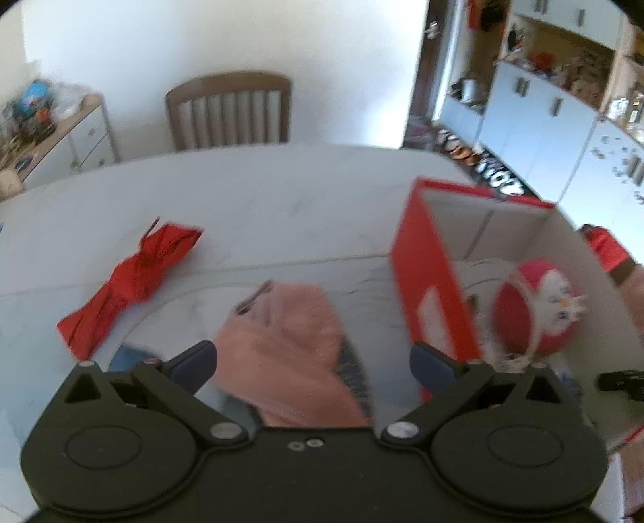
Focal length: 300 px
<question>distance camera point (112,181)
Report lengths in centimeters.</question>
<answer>38.2 cm.</answer>
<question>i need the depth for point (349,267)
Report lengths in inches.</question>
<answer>11.6 in.</answer>
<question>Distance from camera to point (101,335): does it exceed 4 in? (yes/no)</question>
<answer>Yes.</answer>
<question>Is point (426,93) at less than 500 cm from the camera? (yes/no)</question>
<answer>Yes.</answer>
